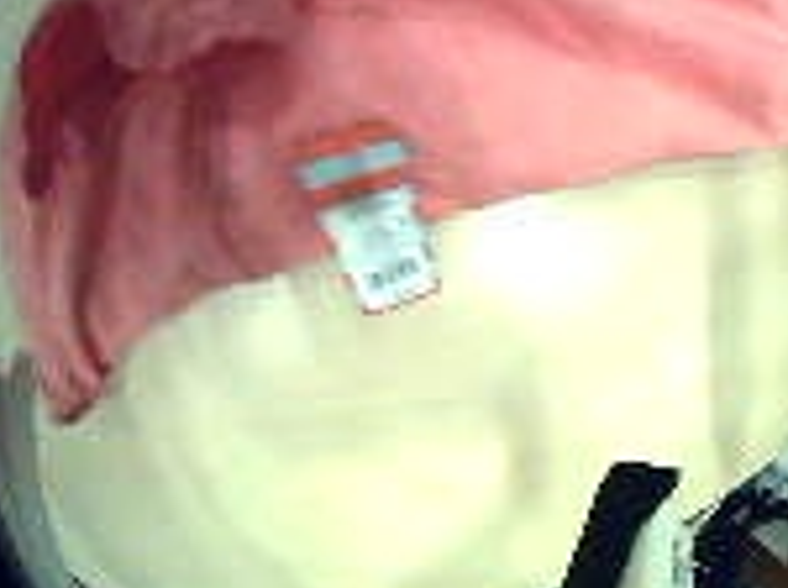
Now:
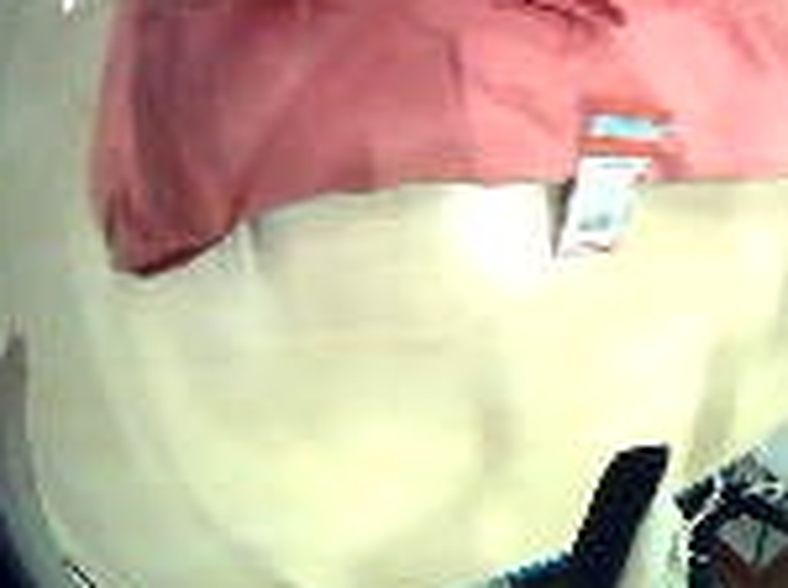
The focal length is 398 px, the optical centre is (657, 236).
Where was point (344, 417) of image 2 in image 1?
[378, 456]
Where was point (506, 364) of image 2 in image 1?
[526, 395]
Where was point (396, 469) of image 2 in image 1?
[431, 499]
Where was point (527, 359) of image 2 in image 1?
[546, 388]
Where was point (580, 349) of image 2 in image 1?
[595, 373]
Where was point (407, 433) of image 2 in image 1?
[438, 465]
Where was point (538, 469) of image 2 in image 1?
[565, 488]
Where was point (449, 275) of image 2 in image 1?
[464, 319]
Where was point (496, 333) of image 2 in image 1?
[513, 367]
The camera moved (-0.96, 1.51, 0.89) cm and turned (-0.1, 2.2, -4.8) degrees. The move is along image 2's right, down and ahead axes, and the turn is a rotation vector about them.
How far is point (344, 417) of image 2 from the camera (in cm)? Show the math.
Same point in image 1: (378, 456)
Lens distortion: too large to triangulate
Depth ≈ 16.0 cm
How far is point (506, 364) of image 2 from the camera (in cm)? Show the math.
Same point in image 1: (526, 395)
Lens distortion: too large to triangulate
Depth ≈ 21.2 cm
